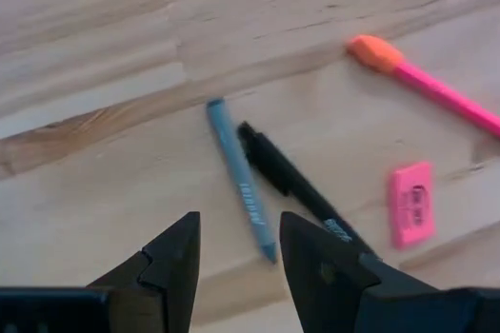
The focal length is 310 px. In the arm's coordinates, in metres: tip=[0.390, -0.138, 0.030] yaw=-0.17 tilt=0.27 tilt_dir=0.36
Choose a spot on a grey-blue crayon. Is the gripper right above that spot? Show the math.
Grey-blue crayon: pixel (240, 183)
Spot straight below the gripper: (218, 196)
Error right in the image: about 0.010 m
Error up in the image: about 0.007 m
Image right, in the arm's axes = (cos(yaw), sin(yaw)) = (cos(-0.17), sin(-0.17)) = (0.986, -0.169)
Image up, in the arm's axes = (-sin(yaw), cos(yaw)) = (0.169, 0.986)
Move = error right * image right + error up * image up = 0.010 * (0.986, -0.169) + 0.007 * (0.169, 0.986) = (0.011, 0.005) m
Goal = tip + move = (0.390, -0.138) + (0.011, 0.005) = (0.401, -0.133) m
Distance to move = sqrt(0.011^2 + 0.005^2) = 0.012 m
Lined up (within 0.02 m)? 0.012 < 0.02, so yes
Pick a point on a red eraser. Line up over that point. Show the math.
Red eraser: pixel (410, 202)
Spot straight below the gripper: (218, 196)
Error right in the image: about 0.108 m
Error up in the image: about -0.010 m
Image right, in the arm's axes = (cos(yaw), sin(yaw)) = (cos(-0.17), sin(-0.17)) = (0.986, -0.169)
Image up, in the arm's axes = (-sin(yaw), cos(yaw)) = (0.169, 0.986)
Move = error right * image right + error up * image up = 0.108 * (0.986, -0.169) + (-0.010) * (0.169, 0.986) = (0.105, -0.028) m
Goal = tip + move = (0.390, -0.138) + (0.105, -0.028) = (0.495, -0.166) m
Distance to move = sqrt(0.105^2 + (-0.028)^2) = 0.109 m
Already lined up (within 0.02 m)? 0.109 >= 0.02, so no
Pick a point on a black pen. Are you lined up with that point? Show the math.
Black pen: pixel (299, 193)
Spot straight below the gripper: (218, 196)
Error right in the image: about 0.040 m
Error up in the image: about 0.000 m
Image right, in the arm's axes = (cos(yaw), sin(yaw)) = (cos(-0.17), sin(-0.17)) = (0.986, -0.169)
Image up, in the arm's axes = (-sin(yaw), cos(yaw)) = (0.169, 0.986)
Move = error right * image right + error up * image up = 0.040 * (0.986, -0.169) + 0.000 * (0.169, 0.986) = (0.039, -0.007) m
Goal = tip + move = (0.390, -0.138) + (0.039, -0.007) = (0.429, -0.145) m
Distance to move = sqrt(0.039^2 + (-0.007)^2) = 0.040 m
Lined up (within 0.02 m)? 0.040 >= 0.02, so no
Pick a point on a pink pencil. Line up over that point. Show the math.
Pink pencil: pixel (444, 88)
Spot straight below the gripper: (218, 196)
Error right in the image: about 0.117 m
Error up in the image: about 0.052 m
Image right, in the arm's axes = (cos(yaw), sin(yaw)) = (cos(-0.17), sin(-0.17)) = (0.986, -0.169)
Image up, in the arm's axes = (-sin(yaw), cos(yaw)) = (0.169, 0.986)
Move = error right * image right + error up * image up = 0.117 * (0.986, -0.169) + 0.052 * (0.169, 0.986) = (0.124, 0.031) m
Goal = tip + move = (0.390, -0.138) + (0.124, 0.031) = (0.514, -0.107) m
Distance to move = sqrt(0.124^2 + 0.031^2) = 0.128 m
Already lined up (within 0.02 m)? 0.128 >= 0.02, so no
